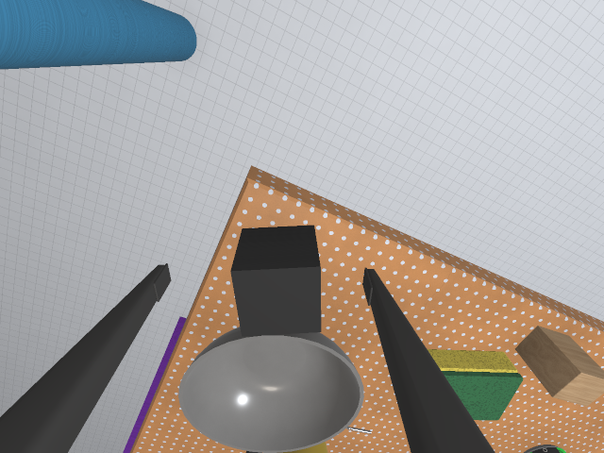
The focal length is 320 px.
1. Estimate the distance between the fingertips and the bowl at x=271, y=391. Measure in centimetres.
Around 17.0 centimetres.
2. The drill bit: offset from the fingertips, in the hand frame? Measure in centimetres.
7.7 centimetres right, 23.6 centimetres down and 5.4 centimetres forward.
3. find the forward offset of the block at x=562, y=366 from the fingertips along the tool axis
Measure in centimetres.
Around 2.6 centimetres.
